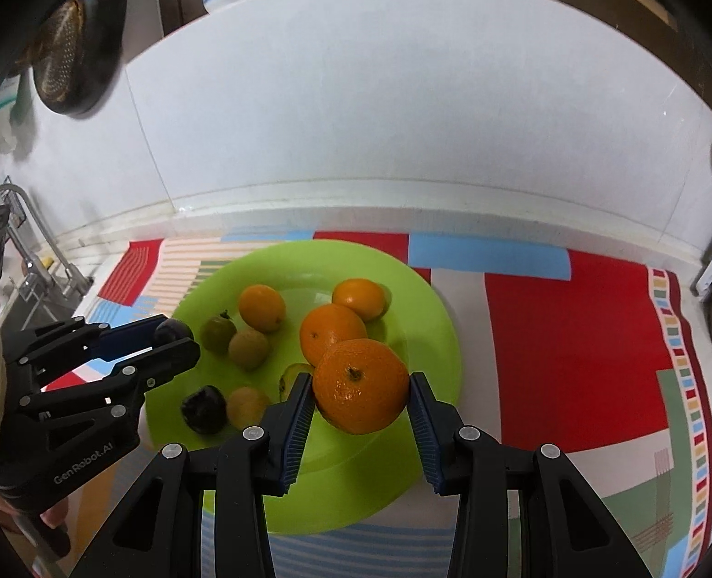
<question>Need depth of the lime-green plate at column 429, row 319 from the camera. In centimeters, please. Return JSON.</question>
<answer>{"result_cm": 17.7}</answer>
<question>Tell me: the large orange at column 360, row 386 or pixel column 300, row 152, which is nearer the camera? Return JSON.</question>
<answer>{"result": "large orange at column 360, row 386"}</answer>
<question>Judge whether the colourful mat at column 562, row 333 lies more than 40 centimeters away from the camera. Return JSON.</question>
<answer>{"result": false}</answer>
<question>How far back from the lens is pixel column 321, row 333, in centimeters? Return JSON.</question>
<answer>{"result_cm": 15.5}</answer>
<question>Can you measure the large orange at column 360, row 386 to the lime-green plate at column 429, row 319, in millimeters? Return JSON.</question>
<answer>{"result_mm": 92}</answer>
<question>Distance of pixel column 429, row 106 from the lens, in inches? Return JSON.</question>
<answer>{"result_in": 6.9}</answer>
